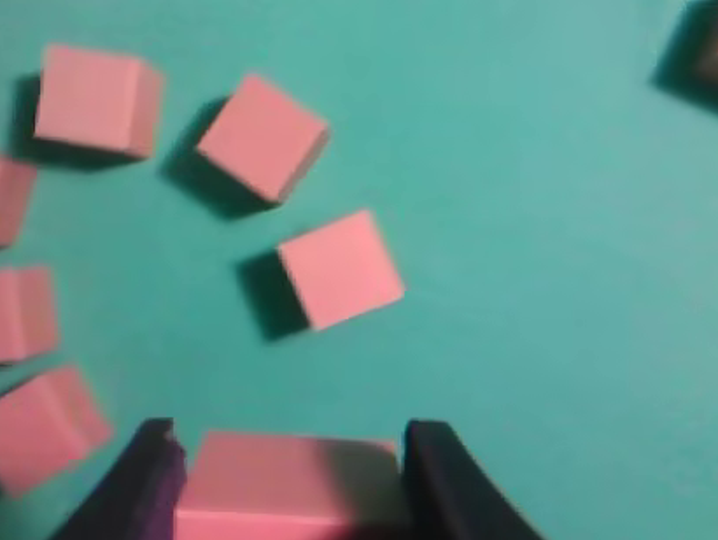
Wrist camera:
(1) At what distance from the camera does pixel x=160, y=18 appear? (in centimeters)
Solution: Around 29.5 centimeters.
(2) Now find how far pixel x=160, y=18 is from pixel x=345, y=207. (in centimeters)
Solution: About 9.3 centimeters.
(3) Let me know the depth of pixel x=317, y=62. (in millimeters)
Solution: Roughly 293 millimeters from the viewpoint.
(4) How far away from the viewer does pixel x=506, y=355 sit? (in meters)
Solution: The depth is 0.295 meters.
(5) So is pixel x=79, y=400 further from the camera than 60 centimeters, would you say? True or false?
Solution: False.
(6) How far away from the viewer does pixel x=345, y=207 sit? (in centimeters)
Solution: The camera is 29.4 centimeters from pixel x=345, y=207.
